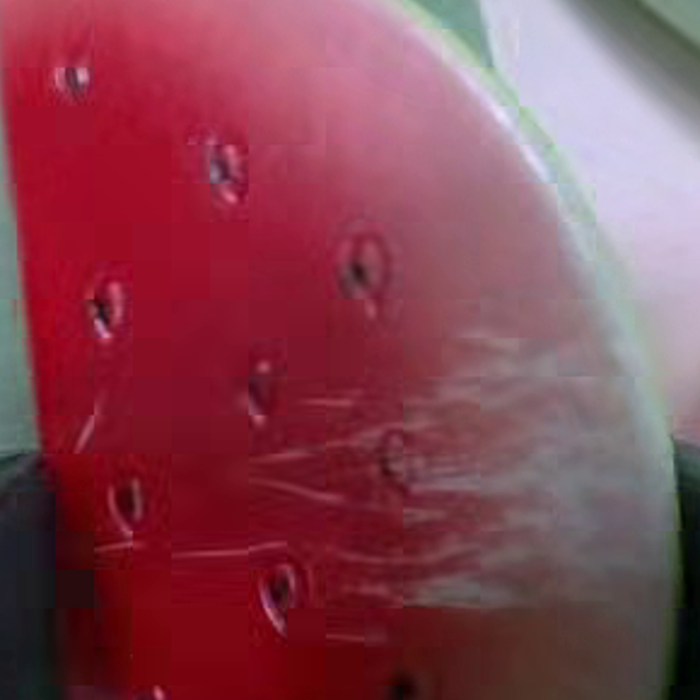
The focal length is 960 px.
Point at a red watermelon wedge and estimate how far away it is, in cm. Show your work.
Pixel: (353, 433)
Edges: (51, 472), (658, 409)
Size in the image = √((658 - 51)² + (472 - 409)²) = 610 px
Real size ≈ 5.7 cm
Distance = focal length · real size / size in the image = 960 · 5.7 / 610 = 9.0 cm
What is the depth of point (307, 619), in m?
0.09
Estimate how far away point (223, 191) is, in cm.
8.9
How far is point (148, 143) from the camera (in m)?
0.09
